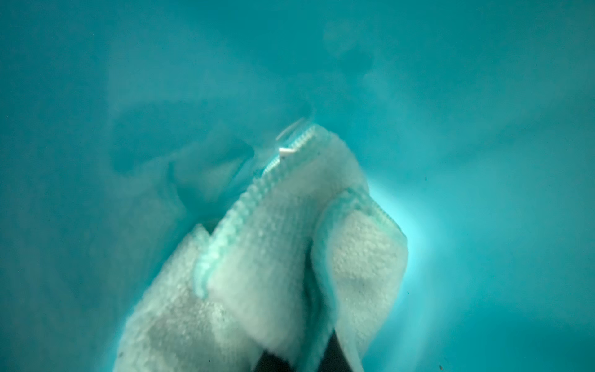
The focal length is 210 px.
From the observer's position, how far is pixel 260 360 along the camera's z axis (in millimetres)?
62

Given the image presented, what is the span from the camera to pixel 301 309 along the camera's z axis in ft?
0.236

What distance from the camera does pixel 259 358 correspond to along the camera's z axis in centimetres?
6.4

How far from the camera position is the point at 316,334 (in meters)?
0.069

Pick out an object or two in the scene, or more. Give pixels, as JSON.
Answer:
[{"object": "pale mint microfibre cloth", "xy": [274, 257]}]

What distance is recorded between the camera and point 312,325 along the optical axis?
0.070m
